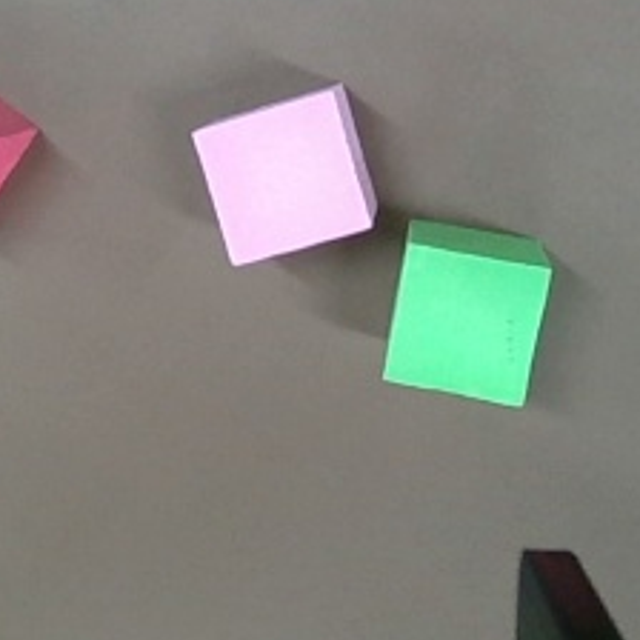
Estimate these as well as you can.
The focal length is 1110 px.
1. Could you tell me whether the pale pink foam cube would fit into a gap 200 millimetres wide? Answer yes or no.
Yes.
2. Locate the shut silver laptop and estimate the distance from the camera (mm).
I'd need a view that shows the shut silver laptop, and this one doesn't.
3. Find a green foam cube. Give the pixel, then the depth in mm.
[470, 310], 462 millimetres
